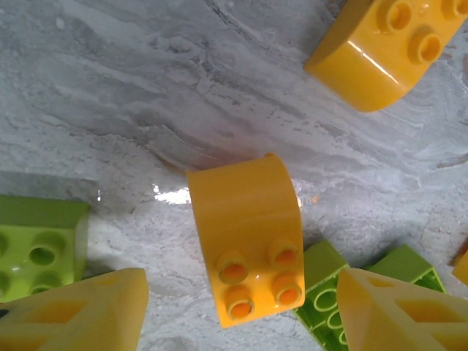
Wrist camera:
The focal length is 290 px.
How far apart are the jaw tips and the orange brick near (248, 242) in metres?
0.018 m
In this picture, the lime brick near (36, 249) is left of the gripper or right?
Left
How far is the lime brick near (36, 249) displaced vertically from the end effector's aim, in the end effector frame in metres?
0.009 m up
